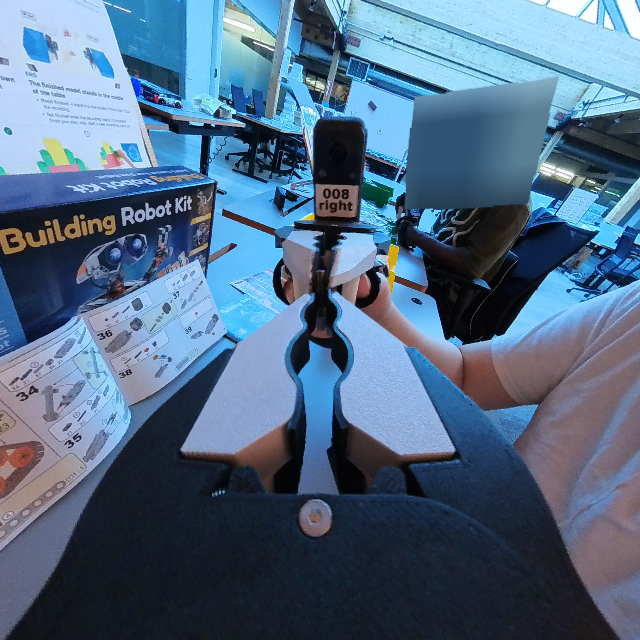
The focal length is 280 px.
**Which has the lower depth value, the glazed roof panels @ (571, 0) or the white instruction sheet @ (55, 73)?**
the white instruction sheet

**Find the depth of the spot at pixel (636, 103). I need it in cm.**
461 centimetres

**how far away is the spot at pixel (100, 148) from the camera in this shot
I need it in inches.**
14 inches

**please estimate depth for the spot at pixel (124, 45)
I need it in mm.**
4076 millimetres

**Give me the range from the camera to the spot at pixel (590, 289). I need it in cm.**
441 centimetres

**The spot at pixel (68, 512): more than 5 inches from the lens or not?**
yes

